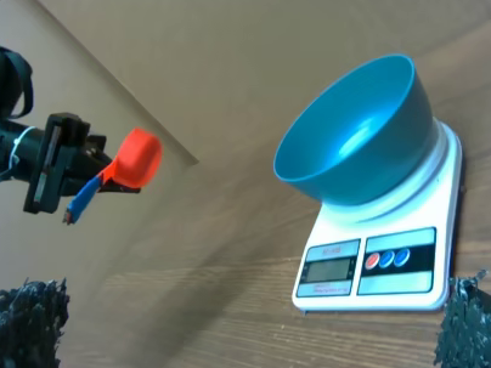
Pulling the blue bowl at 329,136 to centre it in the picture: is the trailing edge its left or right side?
Right.

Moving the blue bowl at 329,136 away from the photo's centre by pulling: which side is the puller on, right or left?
Right.

